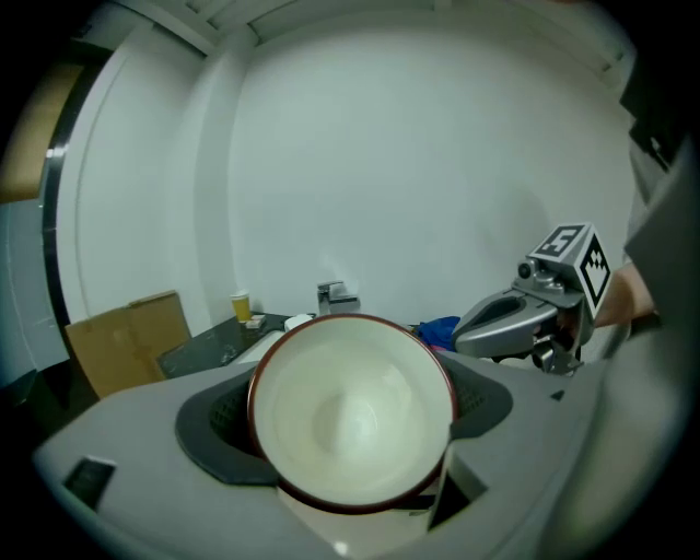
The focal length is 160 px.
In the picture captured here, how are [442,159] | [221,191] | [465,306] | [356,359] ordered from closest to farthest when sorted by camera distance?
[356,359], [442,159], [465,306], [221,191]

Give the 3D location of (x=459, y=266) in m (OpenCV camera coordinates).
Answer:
(0.373, -0.040, 0.515)

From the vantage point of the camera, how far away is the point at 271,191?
61.4 cm

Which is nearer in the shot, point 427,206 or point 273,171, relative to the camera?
point 427,206

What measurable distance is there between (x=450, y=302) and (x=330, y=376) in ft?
1.913

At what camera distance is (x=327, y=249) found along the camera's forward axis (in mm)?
609

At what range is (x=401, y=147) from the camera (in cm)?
47.5

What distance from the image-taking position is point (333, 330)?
0.298 ft

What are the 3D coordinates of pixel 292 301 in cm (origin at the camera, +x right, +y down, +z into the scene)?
(-25.8, 10.2, 68.3)

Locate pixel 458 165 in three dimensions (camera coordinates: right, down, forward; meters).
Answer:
(0.363, -0.385, 0.443)

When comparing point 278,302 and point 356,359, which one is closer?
point 356,359

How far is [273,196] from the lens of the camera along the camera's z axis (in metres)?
0.615

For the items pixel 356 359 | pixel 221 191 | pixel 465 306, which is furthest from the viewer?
pixel 221 191

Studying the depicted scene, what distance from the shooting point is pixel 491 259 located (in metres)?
0.480

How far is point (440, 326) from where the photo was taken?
1.466 ft

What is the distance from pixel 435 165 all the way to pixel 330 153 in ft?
1.255

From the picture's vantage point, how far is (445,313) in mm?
554

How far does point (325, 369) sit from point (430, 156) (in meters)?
0.662

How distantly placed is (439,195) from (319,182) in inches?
16.93

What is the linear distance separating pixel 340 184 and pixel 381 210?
17.9 cm

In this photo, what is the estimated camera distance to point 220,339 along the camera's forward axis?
485 millimetres

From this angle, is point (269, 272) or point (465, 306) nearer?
point (465, 306)

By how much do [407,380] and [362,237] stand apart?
1.739 feet
